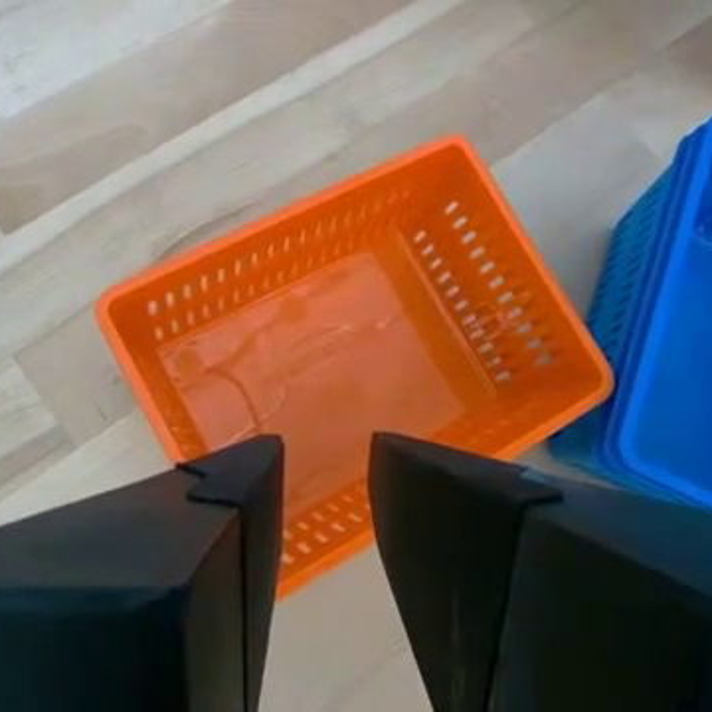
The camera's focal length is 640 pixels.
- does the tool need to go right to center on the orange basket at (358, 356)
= Yes.
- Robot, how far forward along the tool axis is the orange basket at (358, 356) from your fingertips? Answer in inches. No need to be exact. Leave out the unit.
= 7
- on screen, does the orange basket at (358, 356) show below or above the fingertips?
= Above.
